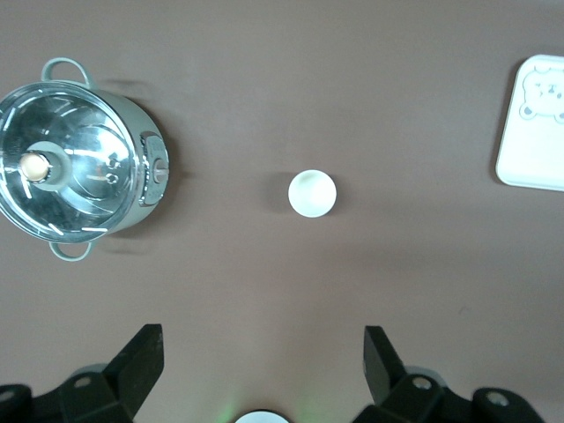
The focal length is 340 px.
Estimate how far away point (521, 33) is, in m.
0.579
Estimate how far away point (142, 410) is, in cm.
73.6
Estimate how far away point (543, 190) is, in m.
0.625
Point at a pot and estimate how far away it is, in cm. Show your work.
Pixel: (85, 158)
Opposite edges: (22, 228), (121, 96)
Apparent size = √((121 - 22)² + (228 - 96)²) = 165 px
Real size ≈ 25.9 cm
Depth = focal length · real size / apparent size = 340 · 25.9 / 165 = 53.4 cm
